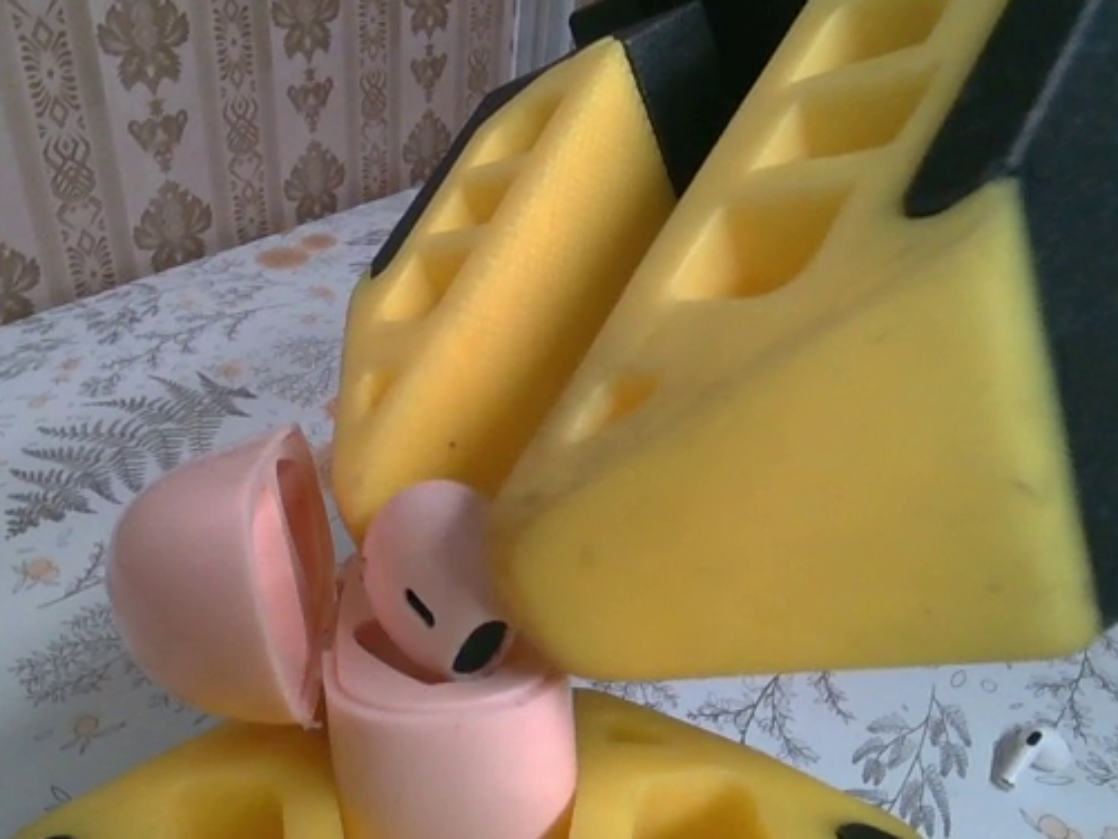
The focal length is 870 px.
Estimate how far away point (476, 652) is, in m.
0.066
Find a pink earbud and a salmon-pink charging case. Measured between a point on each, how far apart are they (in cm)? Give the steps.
Pink earbud: at (425, 543), depth ≈ 6.8 cm
Salmon-pink charging case: at (456, 773), depth ≈ 6.2 cm
Offset across the image ≈ 1.6 cm
Depth offset = 6.8 − 6.2 = 0.6 cm
Total distance = √(offset across the image² + depth offset²) = √(1.6² + 0.6²) = 1.7 cm
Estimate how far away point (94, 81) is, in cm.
56.5
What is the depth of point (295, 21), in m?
0.664
